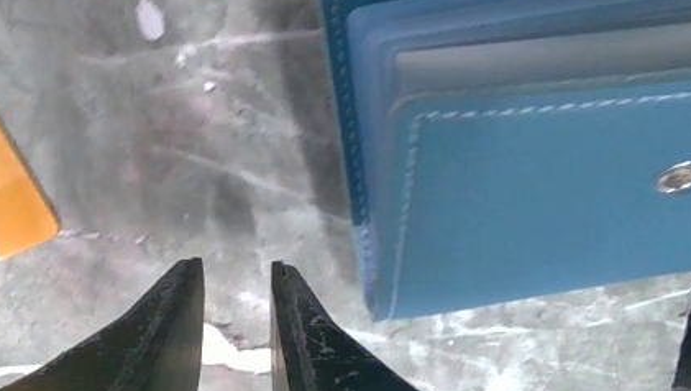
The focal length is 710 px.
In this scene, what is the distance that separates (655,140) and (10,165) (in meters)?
0.126

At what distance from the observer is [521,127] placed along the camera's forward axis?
113 millimetres

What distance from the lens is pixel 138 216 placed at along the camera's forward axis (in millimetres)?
159

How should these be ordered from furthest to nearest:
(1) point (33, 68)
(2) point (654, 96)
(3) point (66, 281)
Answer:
(3) point (66, 281), (1) point (33, 68), (2) point (654, 96)

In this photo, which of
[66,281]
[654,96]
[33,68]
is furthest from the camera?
[66,281]

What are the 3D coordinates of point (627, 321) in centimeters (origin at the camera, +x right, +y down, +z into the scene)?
(7.3, 3.3, 19.5)

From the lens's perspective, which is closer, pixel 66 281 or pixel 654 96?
pixel 654 96

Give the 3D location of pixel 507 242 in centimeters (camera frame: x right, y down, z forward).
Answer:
(3.1, 0.9, 14.1)

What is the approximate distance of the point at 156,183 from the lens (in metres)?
0.156

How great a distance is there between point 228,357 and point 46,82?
8.1 cm

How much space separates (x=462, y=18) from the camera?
139 mm

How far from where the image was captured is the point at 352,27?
0.144m

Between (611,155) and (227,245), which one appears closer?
(611,155)

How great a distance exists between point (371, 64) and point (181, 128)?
0.044 m

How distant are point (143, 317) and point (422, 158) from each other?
0.051m

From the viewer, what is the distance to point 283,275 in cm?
13.2

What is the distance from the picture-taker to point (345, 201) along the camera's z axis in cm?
16.7

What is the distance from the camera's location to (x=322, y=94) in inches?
6.12

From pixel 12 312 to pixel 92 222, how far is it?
0.032 meters

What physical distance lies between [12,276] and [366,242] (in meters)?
0.083

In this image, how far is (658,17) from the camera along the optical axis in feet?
0.464

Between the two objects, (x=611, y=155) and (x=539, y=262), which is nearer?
(x=611, y=155)

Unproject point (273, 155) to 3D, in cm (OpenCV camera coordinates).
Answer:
(-1.7, -0.9, 15.9)
